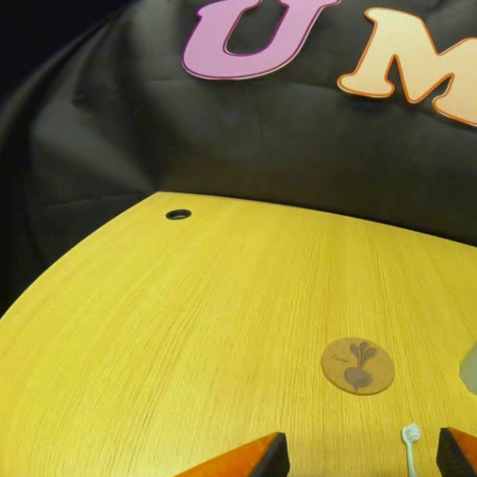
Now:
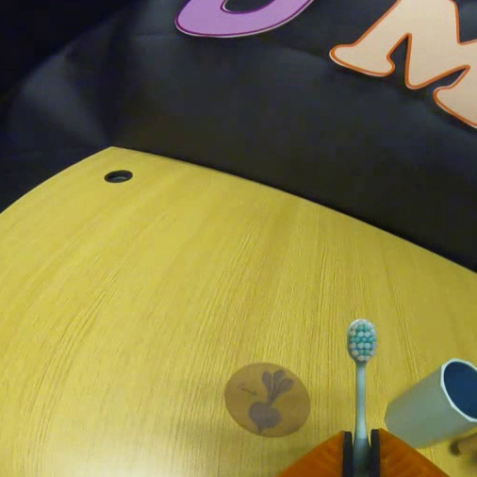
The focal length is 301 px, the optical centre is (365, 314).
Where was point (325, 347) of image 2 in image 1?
[397, 323]
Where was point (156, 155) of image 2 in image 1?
[205, 195]
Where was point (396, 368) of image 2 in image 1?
[460, 336]
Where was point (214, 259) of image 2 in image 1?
[287, 268]
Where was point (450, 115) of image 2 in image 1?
[451, 119]
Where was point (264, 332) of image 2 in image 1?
[344, 317]
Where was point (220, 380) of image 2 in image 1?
[314, 354]
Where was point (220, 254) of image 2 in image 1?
[291, 264]
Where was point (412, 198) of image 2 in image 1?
[441, 199]
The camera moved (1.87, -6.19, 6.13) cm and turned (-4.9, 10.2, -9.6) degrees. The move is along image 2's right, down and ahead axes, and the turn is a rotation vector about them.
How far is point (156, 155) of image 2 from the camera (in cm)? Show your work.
Same point in image 1: (205, 195)
Lens distortion: too large to triangulate
Depth: about 44.0 cm
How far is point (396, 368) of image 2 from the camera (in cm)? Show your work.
Same point in image 1: (460, 336)
Lens distortion: too large to triangulate
Depth: about 38.0 cm
